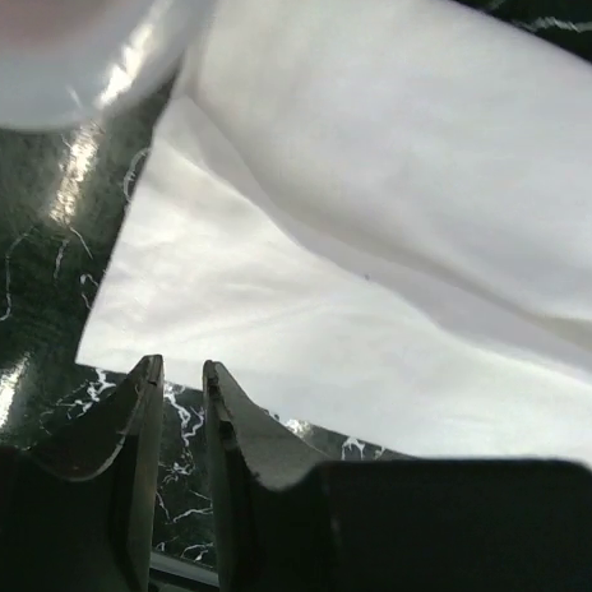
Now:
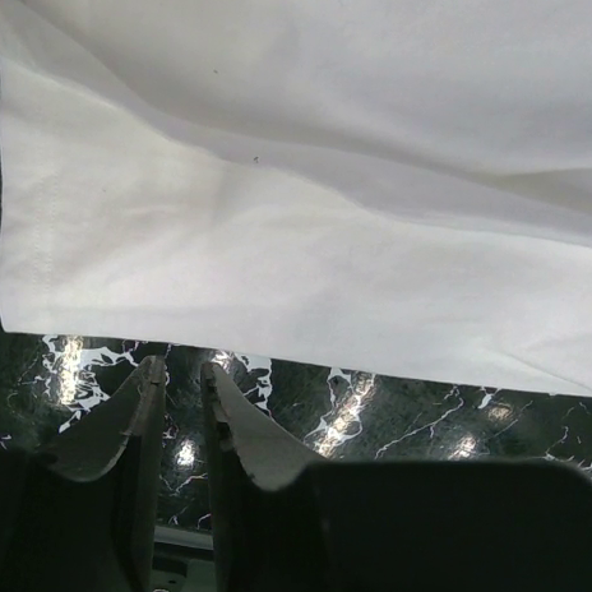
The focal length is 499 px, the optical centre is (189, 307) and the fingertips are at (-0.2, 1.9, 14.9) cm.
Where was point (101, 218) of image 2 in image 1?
[202, 286]
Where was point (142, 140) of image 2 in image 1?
[260, 232]
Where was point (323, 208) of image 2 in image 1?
[395, 315]
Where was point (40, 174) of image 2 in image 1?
[157, 238]
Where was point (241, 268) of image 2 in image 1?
[307, 347]
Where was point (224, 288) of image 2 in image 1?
[287, 360]
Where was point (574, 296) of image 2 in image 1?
[571, 418]
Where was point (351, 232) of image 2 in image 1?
[411, 337]
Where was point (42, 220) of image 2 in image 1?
[148, 277]
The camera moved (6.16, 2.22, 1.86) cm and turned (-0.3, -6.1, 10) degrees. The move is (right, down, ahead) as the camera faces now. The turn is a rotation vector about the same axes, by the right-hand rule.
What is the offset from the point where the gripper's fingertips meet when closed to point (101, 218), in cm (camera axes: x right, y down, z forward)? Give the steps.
Same point in image 1: (202, 286)
Lens distortion: small
With the camera's turn undone = (202, 286) rotated by (0.3, 6.1, -10) degrees = (251, 277)
Disparity in x = 251 - 101 = 150 px
Pixels from centre = 251 - 189 = 62 px
Depth = (focal length * move right - pixels from centre * move ahead) / disparity = (499 * 6.16 - 62 * 1.86) / 150 = (3073.84 - 115.32) / 150 = 2958.52 / 150 = 19.7 cm
Right of the camera = (x - centre x) * depth / focal length = (101 - 189) * 19.7 / 499 = -3.5 cm
Down from the camera = (y - centre y) * depth / focal length = (218 - 307) * 19.7 / 499 = -3.5 cm
Offset = (right, down, depth) - fingertips = (-3.5, -3.5, 19.7) - (-0.2, 1.9, 14.9) = (-3.3, -5.4, 4.8) cm
Between the fingers? no
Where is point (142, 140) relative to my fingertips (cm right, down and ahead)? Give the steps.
Same point in image 1: (260, 232)
Lens distortion: small
With the camera's turn undone = (260, 232) rotated by (0.3, 6.1, -10) degrees = (300, 212)
Disparity in x = 300 - 142 = 158 px
Pixels from centre = 300 - 189 = 111 px
Depth = (focal length * move right - pixels from centre * move ahead) / disparity = (499 * 6.16 - 111 * 1.86) / 158 = (3073.84 - 206.46) / 158 = 2867.38 / 158 = 18.1 cm
Right of the camera = (x - centre x) * depth / focal length = (142 - 189) * 18.1 / 499 = -1.7 cm
Down from the camera = (y - centre y) * depth / focal length = (140 - 307) * 18.1 / 499 = -6.1 cm
Offset = (right, down, depth) - fingertips = (-1.7, -6.1, 18.1) - (-0.2, 1.9, 14.9) = (-1.5, -8.0, 3.2) cm
Between the fingers? no
